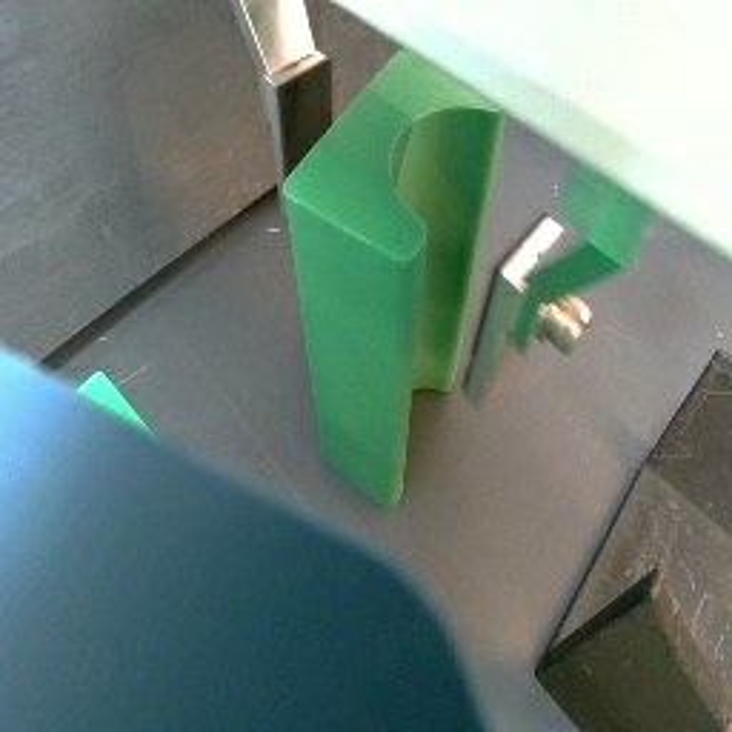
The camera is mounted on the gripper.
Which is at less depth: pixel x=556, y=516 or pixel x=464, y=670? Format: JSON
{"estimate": "pixel x=464, y=670"}
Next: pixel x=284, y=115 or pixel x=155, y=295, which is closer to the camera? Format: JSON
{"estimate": "pixel x=284, y=115"}
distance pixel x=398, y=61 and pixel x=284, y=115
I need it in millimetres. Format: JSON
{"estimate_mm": 44}
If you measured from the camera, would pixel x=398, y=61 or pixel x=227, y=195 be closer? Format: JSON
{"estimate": "pixel x=398, y=61"}
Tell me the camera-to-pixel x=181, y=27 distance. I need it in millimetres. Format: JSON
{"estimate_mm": 223}
